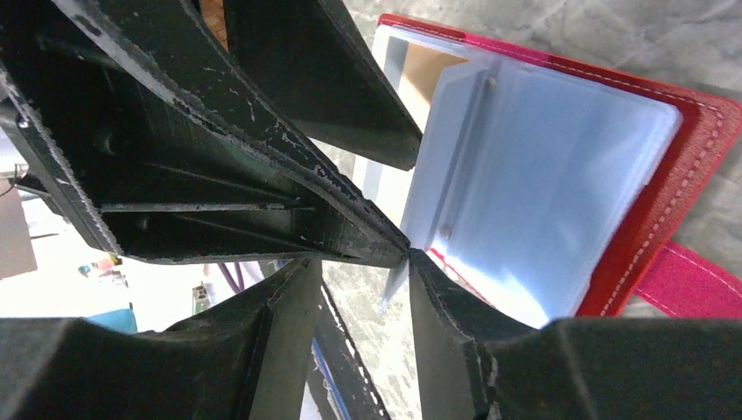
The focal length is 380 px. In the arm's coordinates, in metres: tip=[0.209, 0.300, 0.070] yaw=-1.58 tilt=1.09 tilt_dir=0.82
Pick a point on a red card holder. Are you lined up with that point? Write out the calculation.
Red card holder: pixel (712, 113)
Going straight down, the gripper lands at: (450, 235)
Offset right in the image ≈ 0.085 m
Offset up in the image ≈ 0.054 m
Image right, in the arm's axes = (cos(yaw), sin(yaw)) = (cos(-1.58), sin(-1.58)) = (-0.009, -1.000)
Image up, in the arm's axes = (-sin(yaw), cos(yaw)) = (1.000, -0.009)
Move = offset right × image right + offset up × image up = 0.085 × (-0.009, -1.000) + 0.054 × (1.000, -0.009) = (0.053, -0.085) m
New position = tip + move = (0.209, 0.300) + (0.053, -0.085) = (0.262, 0.215) m
Length of the move = √(0.053² + (-0.085)²) = 0.100 m
Lined up (within 0.02 m)? 0.100 ≥ 0.02, so no
